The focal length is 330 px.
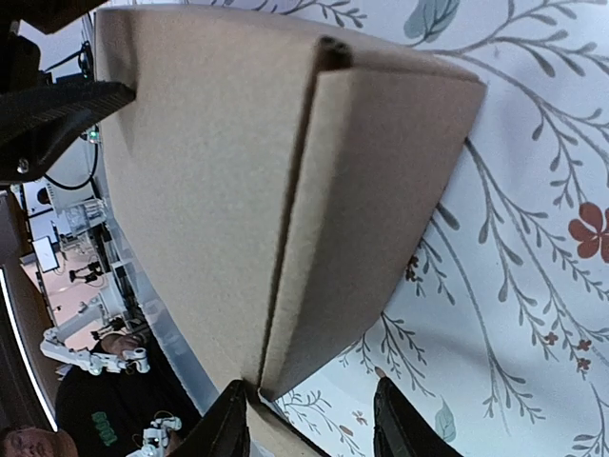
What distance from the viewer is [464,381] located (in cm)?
9.3

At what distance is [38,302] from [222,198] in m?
4.189

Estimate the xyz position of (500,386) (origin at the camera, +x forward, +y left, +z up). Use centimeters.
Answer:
(8.3, -6.2, -5.1)

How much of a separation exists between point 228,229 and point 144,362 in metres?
1.063

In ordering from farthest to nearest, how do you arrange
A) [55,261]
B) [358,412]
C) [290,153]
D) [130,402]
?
[55,261] > [130,402] > [358,412] > [290,153]

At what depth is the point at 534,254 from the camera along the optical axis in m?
0.067

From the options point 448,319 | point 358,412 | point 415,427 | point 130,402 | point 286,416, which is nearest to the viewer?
point 415,427

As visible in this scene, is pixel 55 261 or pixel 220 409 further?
pixel 55 261

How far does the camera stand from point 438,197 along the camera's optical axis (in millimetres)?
80

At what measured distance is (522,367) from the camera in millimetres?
75

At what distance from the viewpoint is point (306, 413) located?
0.641 feet

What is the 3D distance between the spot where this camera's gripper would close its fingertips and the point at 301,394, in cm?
11.1

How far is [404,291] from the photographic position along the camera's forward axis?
102mm

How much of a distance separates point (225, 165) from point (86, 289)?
395.7 centimetres

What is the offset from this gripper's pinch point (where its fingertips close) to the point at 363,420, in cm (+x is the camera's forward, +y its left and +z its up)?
(5.3, -2.9, -4.7)

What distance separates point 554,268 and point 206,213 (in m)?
0.085

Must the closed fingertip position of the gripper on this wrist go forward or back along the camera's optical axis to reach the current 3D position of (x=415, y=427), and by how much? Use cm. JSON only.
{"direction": "back", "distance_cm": 3.0}

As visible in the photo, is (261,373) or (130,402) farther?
(130,402)

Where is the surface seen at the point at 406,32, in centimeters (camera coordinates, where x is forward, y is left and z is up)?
(7.2, -2.7, 5.1)

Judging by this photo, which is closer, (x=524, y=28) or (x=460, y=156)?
(x=524, y=28)

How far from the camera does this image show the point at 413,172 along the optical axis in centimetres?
6.0

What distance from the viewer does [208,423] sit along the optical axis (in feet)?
0.220

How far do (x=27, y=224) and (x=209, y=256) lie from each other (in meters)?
3.838

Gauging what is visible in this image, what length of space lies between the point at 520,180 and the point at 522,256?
0.064 ft

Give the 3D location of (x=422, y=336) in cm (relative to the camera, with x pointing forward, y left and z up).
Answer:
(10.2, -4.0, -3.7)

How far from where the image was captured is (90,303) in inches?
35.38

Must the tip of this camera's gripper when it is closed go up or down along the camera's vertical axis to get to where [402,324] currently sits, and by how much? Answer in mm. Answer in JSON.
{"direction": "up", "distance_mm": 19}
